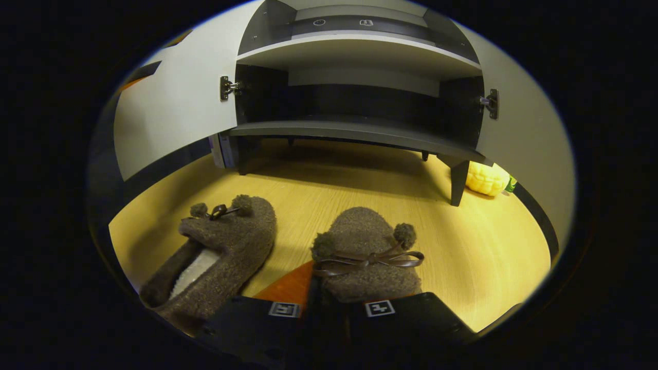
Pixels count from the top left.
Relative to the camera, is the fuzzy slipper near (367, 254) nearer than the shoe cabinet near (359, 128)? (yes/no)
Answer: yes
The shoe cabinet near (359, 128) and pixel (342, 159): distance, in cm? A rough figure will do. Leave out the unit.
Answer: 21
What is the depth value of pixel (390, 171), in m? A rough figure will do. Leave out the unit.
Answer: 0.38
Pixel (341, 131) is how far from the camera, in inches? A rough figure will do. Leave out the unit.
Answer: 9
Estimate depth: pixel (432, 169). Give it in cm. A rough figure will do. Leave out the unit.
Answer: 41
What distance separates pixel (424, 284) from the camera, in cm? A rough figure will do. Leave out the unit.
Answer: 13
